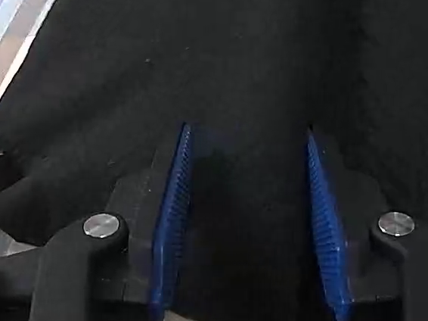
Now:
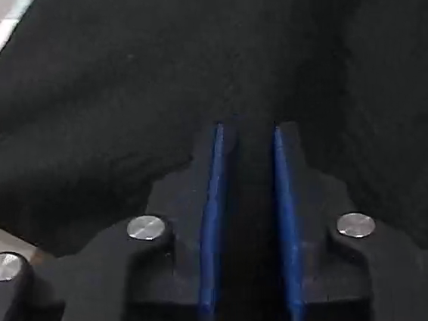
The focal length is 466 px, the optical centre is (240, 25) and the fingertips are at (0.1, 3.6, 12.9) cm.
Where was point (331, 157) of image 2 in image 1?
[355, 150]
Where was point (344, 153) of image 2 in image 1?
[367, 144]
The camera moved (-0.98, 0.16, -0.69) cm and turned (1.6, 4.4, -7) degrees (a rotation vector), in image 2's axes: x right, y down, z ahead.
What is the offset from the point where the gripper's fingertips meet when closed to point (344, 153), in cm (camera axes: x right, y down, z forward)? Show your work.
Same point in image 1: (367, 144)
Lens distortion: significant, but it mostly cancels in the depth
Without the rotation = (367, 144) rotated by (-1.6, -4.4, 7) degrees = (314, 168)
Shift in x = 314 - 344 = -30 px
Pixels from centre = 314 - 240 = 74 px
Depth = (focal length · move right - pixels from centre · move ahead) / shift = (466 · (-0.98) - 74 · (-0.69)) / (-30) = (-456.68 - (-51.06)) / (-30) = -405.62 / (-30) = 13.5 cm
Right of the camera ≈ 3.1 cm
Down from the camera ≈ 3.9 cm
From the fingertips = (right, down, depth) - fingertips = (3.1, 3.9, 13.5) - (0.1, 3.6, 12.9) = (3.0, 0.3, 0.6) cm
Between the fingers? maybe
